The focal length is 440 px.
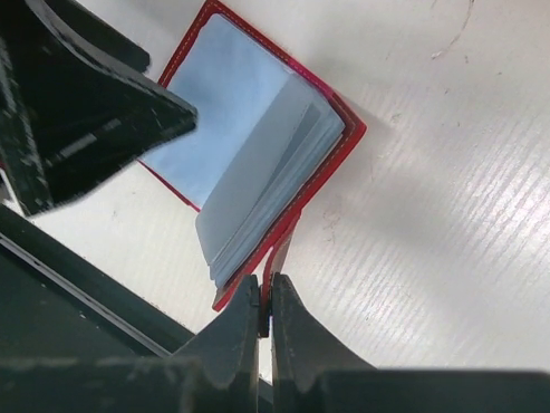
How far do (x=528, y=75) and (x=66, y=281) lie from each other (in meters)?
0.311

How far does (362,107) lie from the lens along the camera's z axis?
225 millimetres

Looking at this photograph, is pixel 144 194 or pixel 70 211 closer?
pixel 144 194

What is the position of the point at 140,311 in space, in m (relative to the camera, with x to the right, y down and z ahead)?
(-0.092, 0.072, 0.292)

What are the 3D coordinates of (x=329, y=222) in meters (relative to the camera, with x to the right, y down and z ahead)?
(0.030, 0.009, 0.238)

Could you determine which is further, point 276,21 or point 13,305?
point 13,305

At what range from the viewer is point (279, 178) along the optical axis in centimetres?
17.9

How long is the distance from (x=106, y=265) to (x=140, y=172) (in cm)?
7.1

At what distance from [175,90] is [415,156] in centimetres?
13.9

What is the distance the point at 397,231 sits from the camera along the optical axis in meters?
0.226

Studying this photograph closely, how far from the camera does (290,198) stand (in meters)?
0.176

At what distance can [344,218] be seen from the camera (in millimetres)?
235

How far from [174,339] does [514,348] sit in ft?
0.661

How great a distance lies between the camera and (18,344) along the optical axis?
13.00 inches

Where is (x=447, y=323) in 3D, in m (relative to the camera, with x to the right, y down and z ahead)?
(0.090, 0.061, 0.223)

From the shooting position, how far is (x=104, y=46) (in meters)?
0.213

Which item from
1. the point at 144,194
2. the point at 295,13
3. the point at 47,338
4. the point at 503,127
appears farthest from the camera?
the point at 47,338

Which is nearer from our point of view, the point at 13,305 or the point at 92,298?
the point at 92,298

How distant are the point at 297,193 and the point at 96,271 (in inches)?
7.47

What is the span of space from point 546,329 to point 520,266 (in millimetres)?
34

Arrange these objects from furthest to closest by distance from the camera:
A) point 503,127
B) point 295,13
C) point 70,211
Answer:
point 70,211
point 295,13
point 503,127

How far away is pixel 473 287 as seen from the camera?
0.217m

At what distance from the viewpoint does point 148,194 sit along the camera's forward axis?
0.275m
